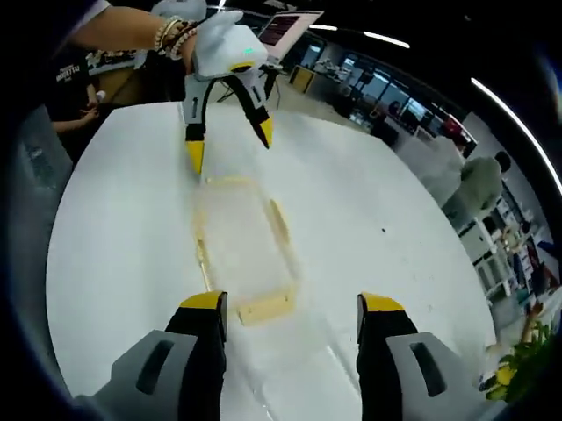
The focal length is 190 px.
Q: In this picture, how far from the camera is the spot at pixel column 355, row 294?
A: about 22.7 cm
Q: In this picture, how far from the camera is the spot at pixel column 424, row 97?
A: about 310.2 cm
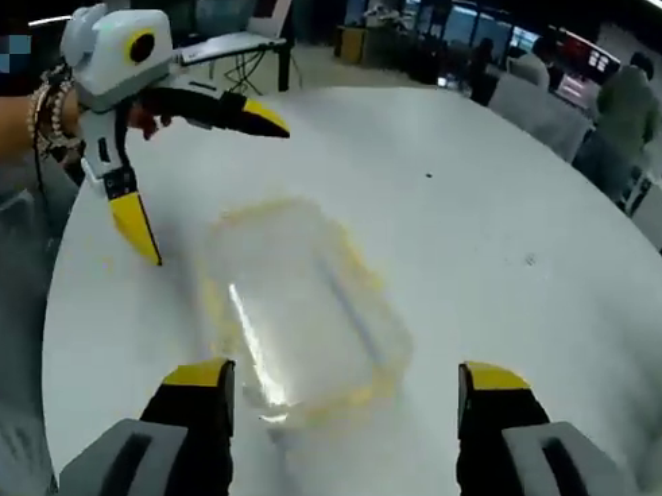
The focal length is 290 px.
Q: In this picture, how far from the camera is the spot at pixel column 232, row 287?
A: about 26.4 cm
Q: In this picture, how far from the camera is the spot at pixel column 104, row 256?
A: about 27.1 cm
